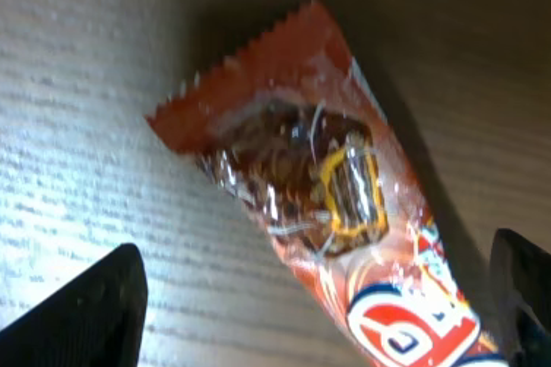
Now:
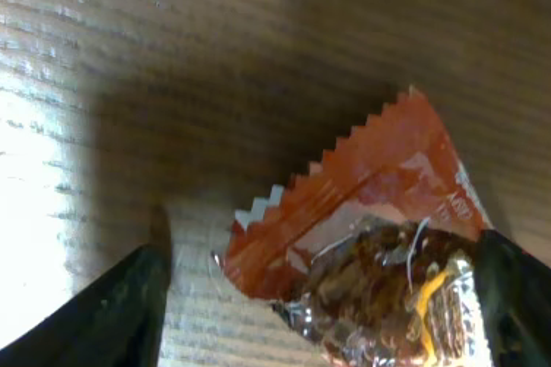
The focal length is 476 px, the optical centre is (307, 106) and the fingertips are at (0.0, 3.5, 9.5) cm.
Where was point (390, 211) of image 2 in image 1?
[293, 94]
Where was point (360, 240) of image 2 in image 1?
[265, 115]
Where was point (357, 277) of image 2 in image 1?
[263, 143]
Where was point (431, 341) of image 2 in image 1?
[335, 205]
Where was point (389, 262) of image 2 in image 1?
[296, 136]
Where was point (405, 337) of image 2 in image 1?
[309, 197]
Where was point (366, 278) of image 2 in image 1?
[272, 146]
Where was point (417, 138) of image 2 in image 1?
[316, 40]
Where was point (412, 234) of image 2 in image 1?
[311, 114]
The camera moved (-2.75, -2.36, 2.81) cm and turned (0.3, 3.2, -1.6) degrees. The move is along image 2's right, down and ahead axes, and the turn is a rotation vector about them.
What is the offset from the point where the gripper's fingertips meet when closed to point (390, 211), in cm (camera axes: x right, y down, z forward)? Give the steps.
In image 1: (293, 94)
Lens distortion: small
Without the rotation = (293, 94) rotated by (-0.3, -3.2, 1.6) degrees = (267, 96)
Parallax in x = 267 − 390 = -123 px
Pixels from centre = 267 − 307 = -40 px
Depth = (focal length × move right − pixels from centre × move ahead) ÷ parallax = (476 × (-2.75) − (-40) × 2.81) ÷ (-123) = (-1309 − (-112.4)) ÷ (-123) = -1196.6 ÷ (-123) = 9.7 cm
Right of the camera = (x − centre x) × depth ÷ focal length = (390 − 307) × 9.7 ÷ 476 = 1.7 cm
Down from the camera = (y − centre y) × depth ÷ focal length = (211 − 106) × 9.7 ÷ 476 = 2.1 cm
Offset = (right, down, depth) − fingertips = (1.7, 2.1, 9.7) − (0.0, 3.5, 9.5) = (1.7, -1.4, 0.2) cm
Would the fingertips close on that exact spot? maybe
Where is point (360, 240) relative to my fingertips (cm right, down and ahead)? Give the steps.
In image 1: (265, 115)
Lens distortion: small
Without the rotation = (265, 115) rotated by (-0.3, -3.2, 1.6) degrees = (238, 116)
Parallax in y = 116 − 240 = -124 px
Pixels from centre = 116 − 106 = 10 px
Depth = (focal length × move down − pixels from centre × move ahead) ÷ parallax = (476 × (-2.36) − 10 × 2.81) ÷ (-124) = (-1123.36 − 28.1) ÷ (-124) = -1151.46 ÷ (-124) = 9.3 cm
Right of the camera = (x − centre x) × depth ÷ focal length = (360 − 307) × 9.3 ÷ 476 = 1.0 cm
Down from the camera = (y − centre y) × depth ÷ focal length = (240 − 106) × 9.3 ÷ 476 = 2.6 cm
Offset = (right, down, depth) − fingertips = (1.0, 2.6, 9.3) − (0.0, 3.5, 9.5) = (1.0, -0.9, -0.2) cm
Would the fingertips close on that exact spot? yes
